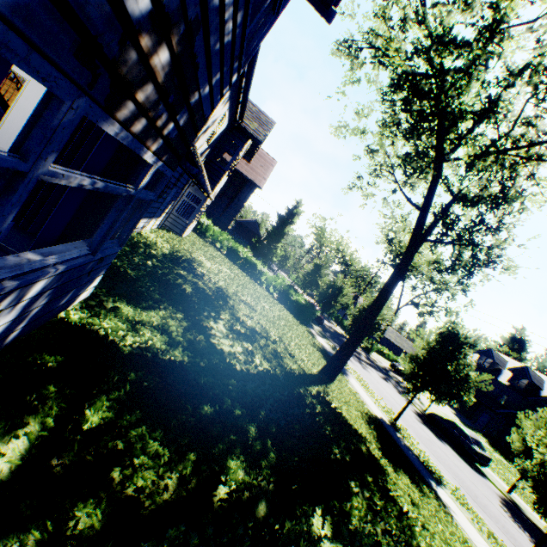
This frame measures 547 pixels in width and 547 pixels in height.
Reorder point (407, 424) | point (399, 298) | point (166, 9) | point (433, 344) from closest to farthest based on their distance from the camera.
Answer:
point (166, 9)
point (433, 344)
point (407, 424)
point (399, 298)

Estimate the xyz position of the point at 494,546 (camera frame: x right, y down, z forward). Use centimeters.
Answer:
(796, 982, 990)

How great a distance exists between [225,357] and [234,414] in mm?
1903

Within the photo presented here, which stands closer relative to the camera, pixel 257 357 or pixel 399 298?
pixel 257 357

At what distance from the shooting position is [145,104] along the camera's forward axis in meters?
2.33

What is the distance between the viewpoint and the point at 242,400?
5140mm

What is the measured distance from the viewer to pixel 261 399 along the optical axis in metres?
5.83

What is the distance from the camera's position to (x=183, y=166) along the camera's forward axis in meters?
4.90

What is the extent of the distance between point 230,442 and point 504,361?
52854mm

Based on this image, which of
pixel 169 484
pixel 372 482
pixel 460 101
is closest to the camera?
pixel 169 484

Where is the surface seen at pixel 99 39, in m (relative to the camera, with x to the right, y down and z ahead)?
(-0.92, -1.24, 1.46)

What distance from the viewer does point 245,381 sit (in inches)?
240

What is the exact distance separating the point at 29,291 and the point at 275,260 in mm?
48428

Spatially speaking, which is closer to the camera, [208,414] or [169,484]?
[169,484]

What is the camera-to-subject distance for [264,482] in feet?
12.8

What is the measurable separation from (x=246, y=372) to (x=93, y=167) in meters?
5.16

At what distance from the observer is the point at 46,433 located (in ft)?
8.15

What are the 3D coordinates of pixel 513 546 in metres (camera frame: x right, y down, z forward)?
(9.82, 11.20, 11.29)

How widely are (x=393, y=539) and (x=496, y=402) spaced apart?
43660 mm

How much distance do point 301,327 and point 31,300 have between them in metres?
20.8

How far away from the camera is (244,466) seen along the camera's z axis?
12.5ft

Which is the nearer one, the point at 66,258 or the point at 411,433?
the point at 66,258

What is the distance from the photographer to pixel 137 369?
4.01 meters
